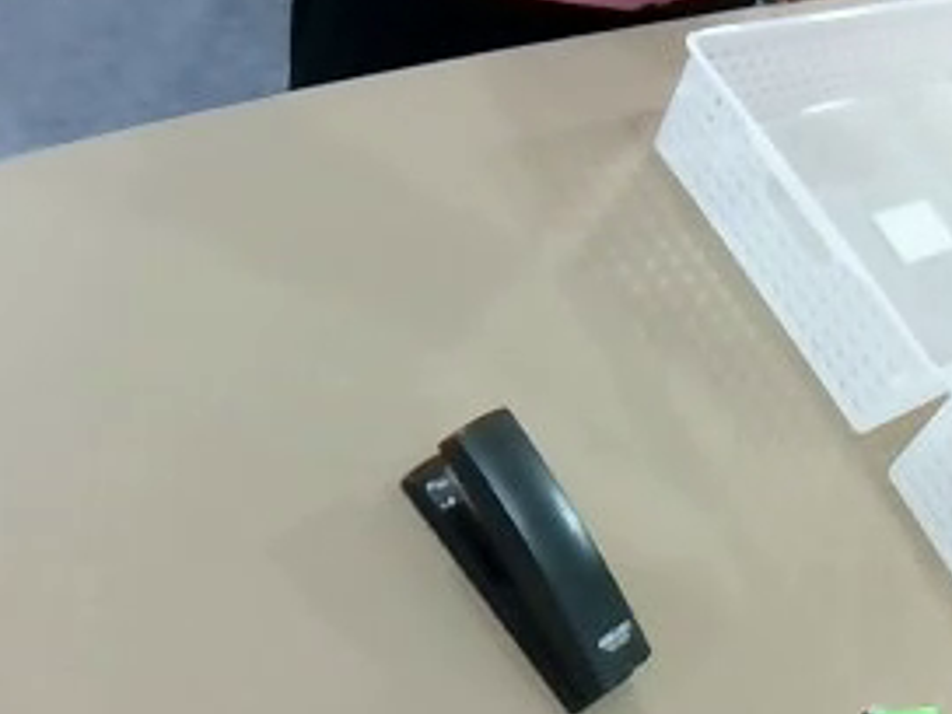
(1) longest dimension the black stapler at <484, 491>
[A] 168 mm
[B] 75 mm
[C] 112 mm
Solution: C
